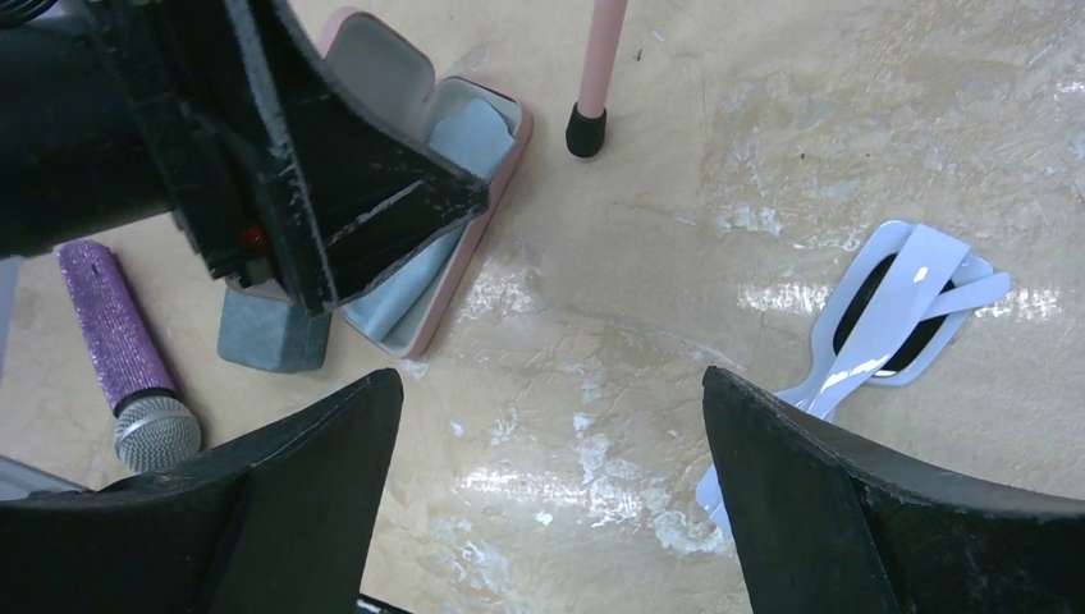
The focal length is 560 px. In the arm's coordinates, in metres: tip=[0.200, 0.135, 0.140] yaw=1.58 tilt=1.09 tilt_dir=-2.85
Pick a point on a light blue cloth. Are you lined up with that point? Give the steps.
Light blue cloth: pixel (472, 141)
Going straight down, the gripper lands at: (677, 421)
Gap right in the picture ~ -0.107 m
Gap up in the picture ~ 0.160 m
Picture right, in the arm's axes = (cos(yaw), sin(yaw)) = (cos(1.58), sin(1.58)) = (-0.009, 1.000)
Picture up, in the arm's axes = (-sin(yaw), cos(yaw)) = (-1.000, -0.009)
Move = gap right * picture right + gap up * picture up = -0.107 * (-0.009, 1.000) + 0.160 * (-1.000, -0.009) = (-0.159, -0.108) m
Goal = tip + move = (0.200, 0.135) + (-0.159, -0.108) = (0.041, 0.027) m
Length of the move = sqrt((-0.159)**2 + (-0.108)**2) = 0.192 m
Lined up (within 0.02 m)? 0.192 >= 0.02, so no
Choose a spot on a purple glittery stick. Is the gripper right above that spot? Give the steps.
Purple glittery stick: pixel (126, 358)
Going straight down, the gripper lands at: (677, 421)
Gap right in the picture ~ -0.405 m
Gap up in the picture ~ 0.049 m
Picture right, in the arm's axes = (cos(yaw), sin(yaw)) = (cos(1.58), sin(1.58)) = (-0.009, 1.000)
Picture up, in the arm's axes = (-sin(yaw), cos(yaw)) = (-1.000, -0.009)
Move = gap right * picture right + gap up * picture up = -0.405 * (-0.009, 1.000) + 0.049 * (-1.000, -0.009) = (-0.045, -0.405) m
Goal = tip + move = (0.200, 0.135) + (-0.045, -0.405) = (0.155, -0.270) m
Length of the move = sqrt((-0.045)**2 + (-0.405)**2) = 0.407 m
Lined up (within 0.02 m)? 0.407 >= 0.02, so no
